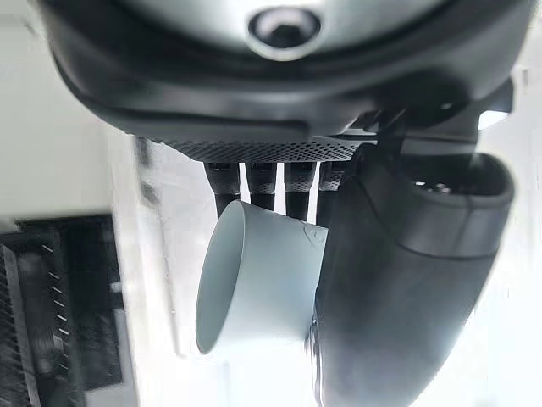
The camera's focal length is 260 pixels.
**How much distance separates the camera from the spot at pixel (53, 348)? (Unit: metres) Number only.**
0.507

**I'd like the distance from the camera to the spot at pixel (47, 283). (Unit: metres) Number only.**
0.501

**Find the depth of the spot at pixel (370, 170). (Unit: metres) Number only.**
0.061

